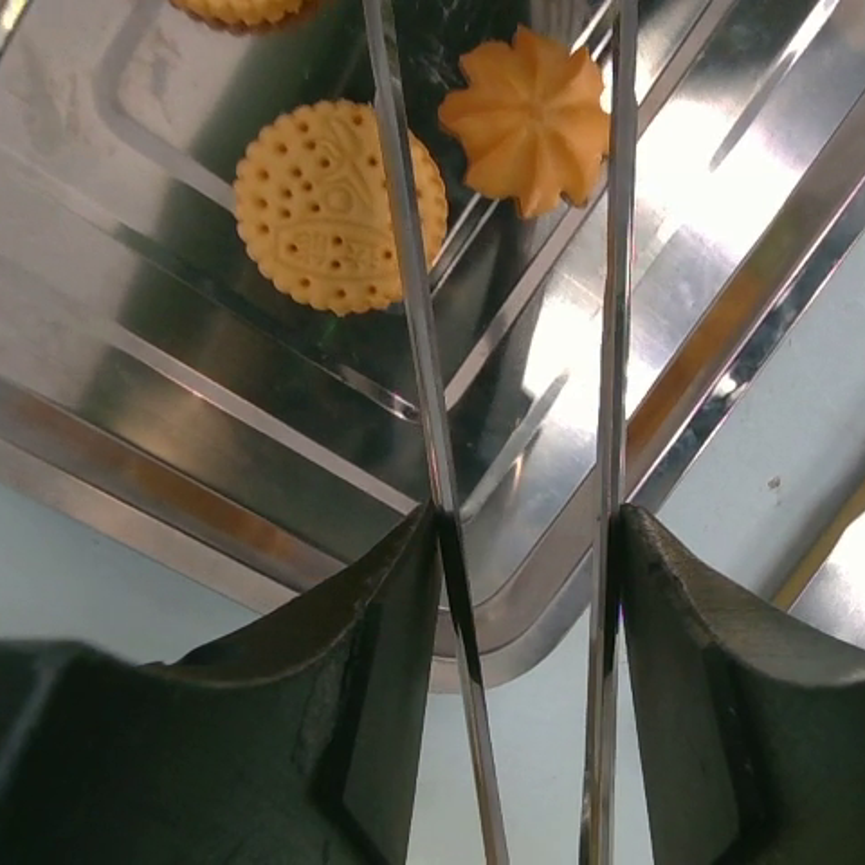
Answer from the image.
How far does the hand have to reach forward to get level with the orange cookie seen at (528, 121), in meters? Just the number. 0.082
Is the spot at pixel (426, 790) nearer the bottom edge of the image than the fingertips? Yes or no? yes
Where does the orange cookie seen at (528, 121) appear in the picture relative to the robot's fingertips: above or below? above
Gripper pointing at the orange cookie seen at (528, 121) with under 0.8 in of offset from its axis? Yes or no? no
